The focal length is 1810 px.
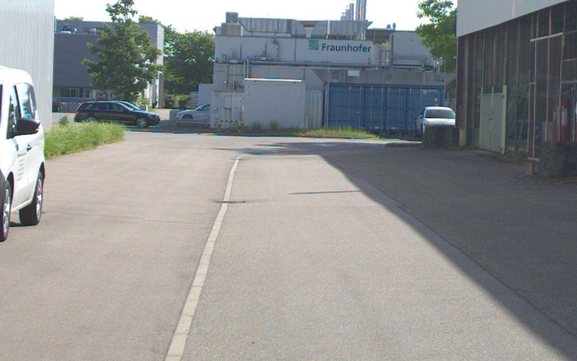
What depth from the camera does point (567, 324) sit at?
12625mm

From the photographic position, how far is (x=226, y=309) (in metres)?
13.6

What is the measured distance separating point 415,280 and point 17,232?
457 cm

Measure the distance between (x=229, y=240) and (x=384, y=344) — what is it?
29.4 feet

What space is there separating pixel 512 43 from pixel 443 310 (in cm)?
4347

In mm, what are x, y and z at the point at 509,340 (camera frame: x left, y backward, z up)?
(-1427, -11725, -1024)

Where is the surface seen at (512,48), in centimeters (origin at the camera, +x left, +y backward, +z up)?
(-697, -5626, 407)

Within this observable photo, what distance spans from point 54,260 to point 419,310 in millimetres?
4429

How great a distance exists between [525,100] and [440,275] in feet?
126

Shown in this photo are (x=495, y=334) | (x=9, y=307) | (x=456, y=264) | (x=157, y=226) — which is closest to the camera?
(x=495, y=334)

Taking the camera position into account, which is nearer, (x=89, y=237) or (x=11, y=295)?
(x=11, y=295)

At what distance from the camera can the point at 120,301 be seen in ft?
45.3

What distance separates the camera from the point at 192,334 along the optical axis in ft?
40.2

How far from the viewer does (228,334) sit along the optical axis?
40.4ft

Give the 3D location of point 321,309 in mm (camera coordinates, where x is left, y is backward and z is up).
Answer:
(-249, -13542, -957)

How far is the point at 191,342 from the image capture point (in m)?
11.9

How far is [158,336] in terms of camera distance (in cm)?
1205

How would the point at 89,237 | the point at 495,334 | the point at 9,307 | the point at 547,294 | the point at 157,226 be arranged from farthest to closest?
the point at 157,226, the point at 89,237, the point at 547,294, the point at 9,307, the point at 495,334

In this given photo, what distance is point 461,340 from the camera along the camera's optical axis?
11.9m

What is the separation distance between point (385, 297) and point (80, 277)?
2.71m

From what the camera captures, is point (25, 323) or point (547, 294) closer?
point (25, 323)

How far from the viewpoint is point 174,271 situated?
16.4 metres

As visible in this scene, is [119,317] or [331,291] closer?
[119,317]
